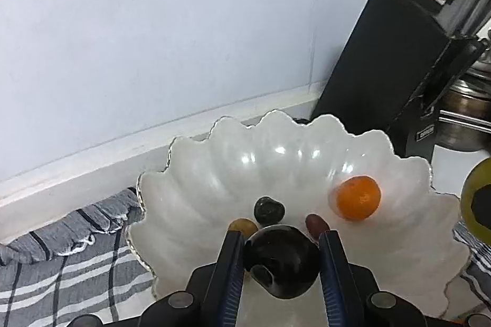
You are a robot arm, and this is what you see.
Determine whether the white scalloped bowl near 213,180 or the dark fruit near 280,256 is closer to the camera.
the dark fruit
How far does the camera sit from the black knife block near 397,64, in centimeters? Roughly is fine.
approximately 32 centimeters
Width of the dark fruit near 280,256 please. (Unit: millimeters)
approximately 28 millimeters
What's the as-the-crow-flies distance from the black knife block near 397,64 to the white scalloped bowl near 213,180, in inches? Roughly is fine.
approximately 9 inches
